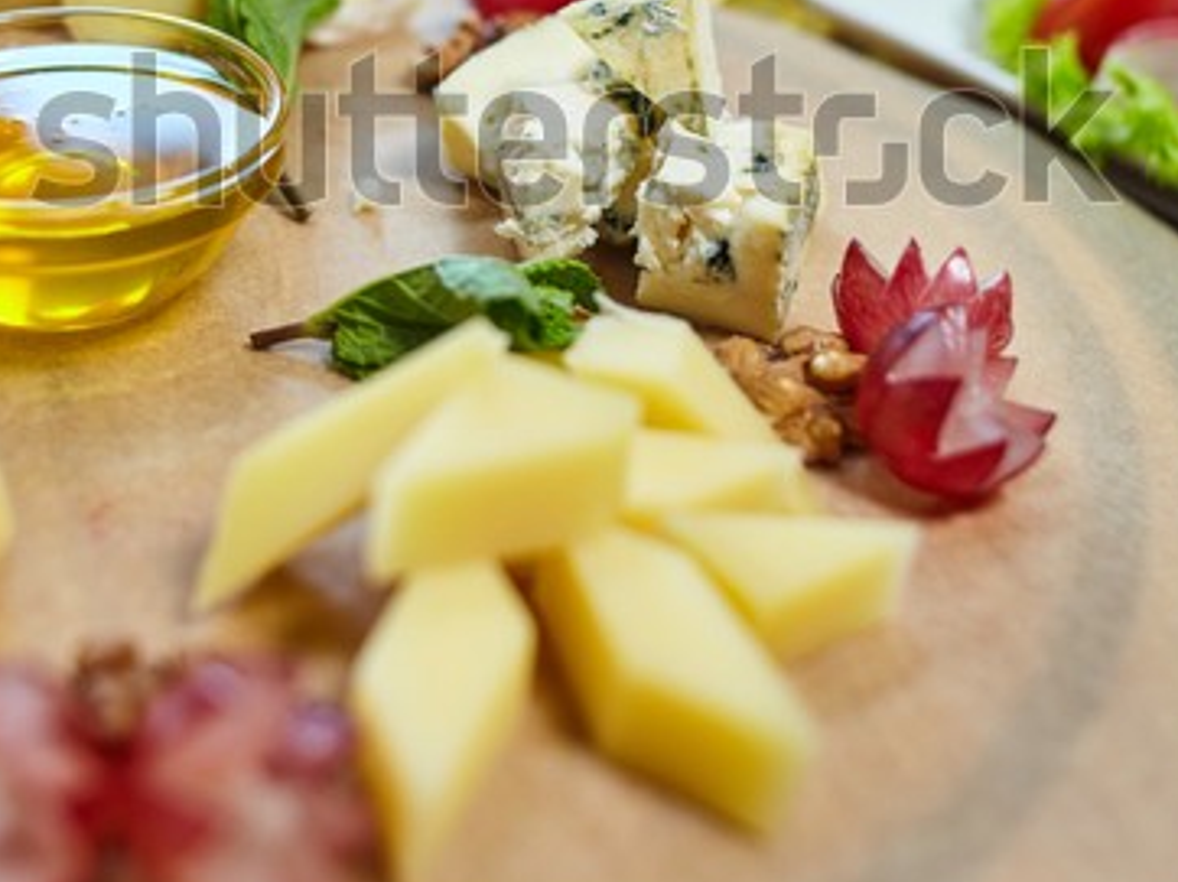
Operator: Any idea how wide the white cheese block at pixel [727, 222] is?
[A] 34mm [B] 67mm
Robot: A
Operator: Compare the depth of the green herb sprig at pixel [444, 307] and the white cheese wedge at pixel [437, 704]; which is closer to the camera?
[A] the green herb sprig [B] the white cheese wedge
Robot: B
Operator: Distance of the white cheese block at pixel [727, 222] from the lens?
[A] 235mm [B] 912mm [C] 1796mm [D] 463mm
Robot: D
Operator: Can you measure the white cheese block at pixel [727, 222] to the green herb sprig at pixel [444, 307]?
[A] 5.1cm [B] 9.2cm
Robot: A
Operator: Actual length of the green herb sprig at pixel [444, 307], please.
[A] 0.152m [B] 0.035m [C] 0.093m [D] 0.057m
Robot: D
